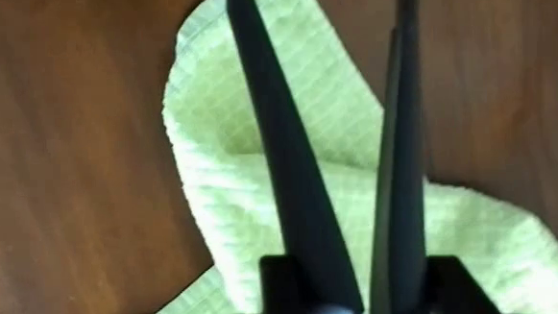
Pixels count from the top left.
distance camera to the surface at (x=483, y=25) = 42 cm.
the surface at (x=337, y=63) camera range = 39 cm.
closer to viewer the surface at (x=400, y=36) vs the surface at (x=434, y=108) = The surface at (x=400, y=36).
